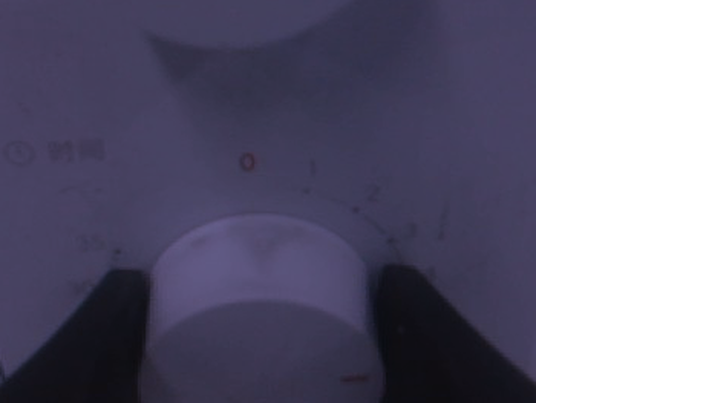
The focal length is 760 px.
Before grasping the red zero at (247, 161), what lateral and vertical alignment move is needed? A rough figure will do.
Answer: 0 cm to the left and 3 cm up to line up with the red zero at (247, 161).
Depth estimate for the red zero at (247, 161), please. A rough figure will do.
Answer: Roughly 11 cm from the viewpoint.
